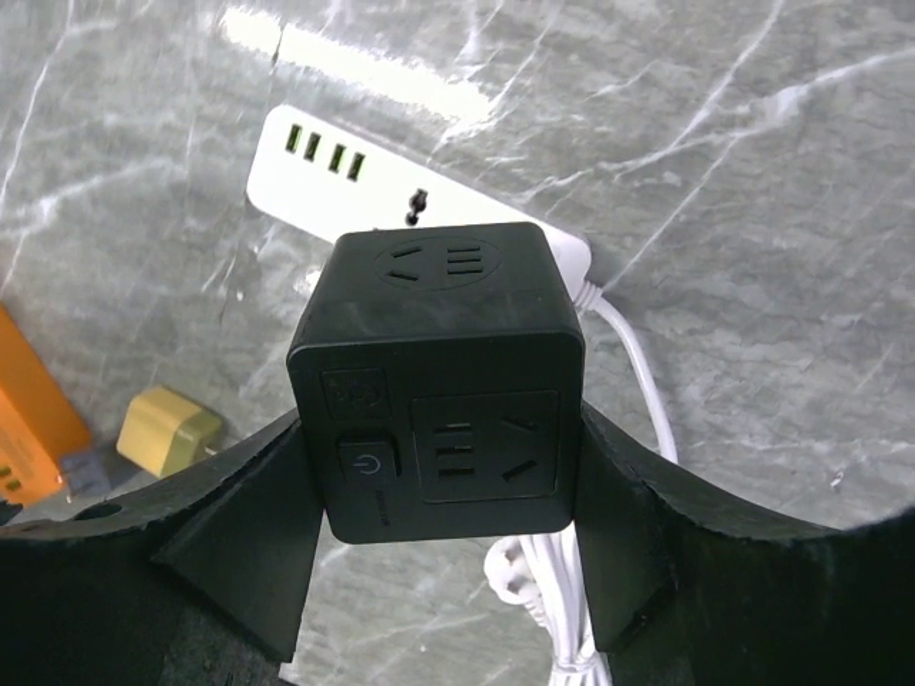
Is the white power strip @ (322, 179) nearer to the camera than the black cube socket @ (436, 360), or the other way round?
the black cube socket
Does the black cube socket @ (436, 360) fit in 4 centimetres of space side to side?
no
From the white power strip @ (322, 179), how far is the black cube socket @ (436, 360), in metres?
0.17 metres
